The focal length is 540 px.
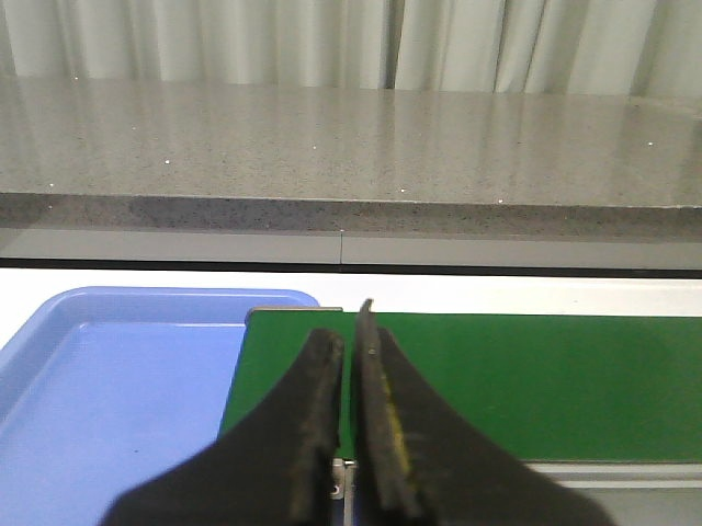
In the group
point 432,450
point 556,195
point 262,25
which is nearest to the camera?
point 432,450

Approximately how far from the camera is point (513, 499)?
0.203 ft

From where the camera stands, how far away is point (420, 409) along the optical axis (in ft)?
0.27

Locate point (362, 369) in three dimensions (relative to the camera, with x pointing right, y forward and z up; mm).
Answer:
(2, 99, -24)

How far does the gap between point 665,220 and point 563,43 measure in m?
0.66

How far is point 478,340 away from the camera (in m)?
0.41

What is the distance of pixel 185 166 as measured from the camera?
68.2cm

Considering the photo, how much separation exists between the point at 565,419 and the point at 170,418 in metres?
0.29

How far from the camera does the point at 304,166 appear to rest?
27.40 inches

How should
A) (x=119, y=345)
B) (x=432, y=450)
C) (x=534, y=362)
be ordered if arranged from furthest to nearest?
(x=119, y=345) → (x=534, y=362) → (x=432, y=450)

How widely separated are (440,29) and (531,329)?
852 mm

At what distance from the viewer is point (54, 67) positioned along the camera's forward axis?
1.14 m

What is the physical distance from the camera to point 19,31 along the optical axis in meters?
1.09

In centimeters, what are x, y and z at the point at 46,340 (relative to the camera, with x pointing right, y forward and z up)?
(-27.4, 48.7, -9.1)

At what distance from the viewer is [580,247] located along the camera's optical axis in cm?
62.3

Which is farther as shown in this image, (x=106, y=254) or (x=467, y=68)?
(x=467, y=68)

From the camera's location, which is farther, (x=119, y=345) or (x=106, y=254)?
(x=106, y=254)

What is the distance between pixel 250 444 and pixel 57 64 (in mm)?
1280

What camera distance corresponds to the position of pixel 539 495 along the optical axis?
62 millimetres

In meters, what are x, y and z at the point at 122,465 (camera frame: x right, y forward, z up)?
(-0.163, 0.385, -0.161)

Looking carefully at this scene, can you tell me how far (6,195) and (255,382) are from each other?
1.333ft

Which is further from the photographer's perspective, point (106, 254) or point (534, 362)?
point (106, 254)

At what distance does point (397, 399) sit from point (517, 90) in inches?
45.94
